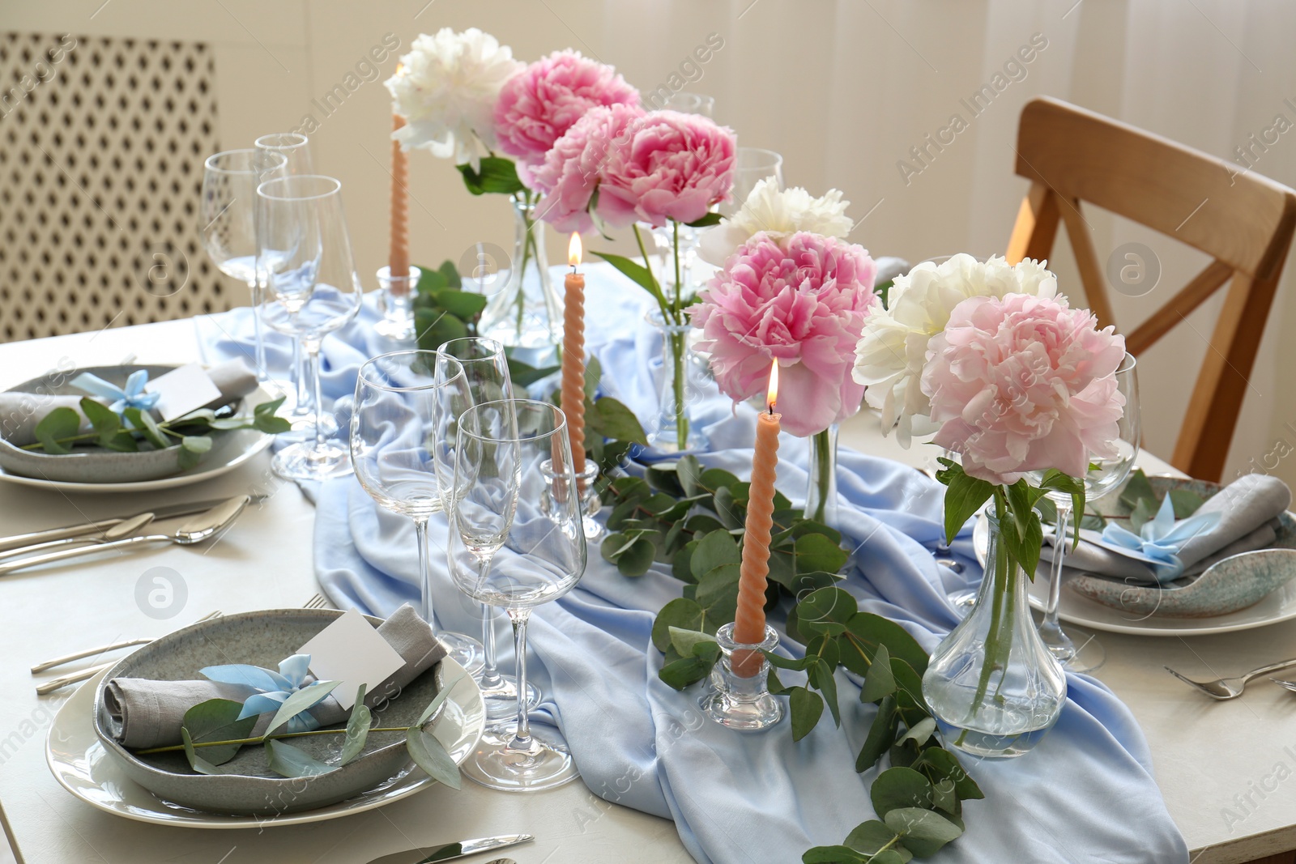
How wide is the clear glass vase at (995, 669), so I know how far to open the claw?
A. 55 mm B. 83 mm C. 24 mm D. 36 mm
B.

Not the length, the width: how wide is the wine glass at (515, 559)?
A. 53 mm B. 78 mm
B.

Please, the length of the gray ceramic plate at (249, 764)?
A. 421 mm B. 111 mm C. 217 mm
C.

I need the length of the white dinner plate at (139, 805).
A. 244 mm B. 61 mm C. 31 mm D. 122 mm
A.

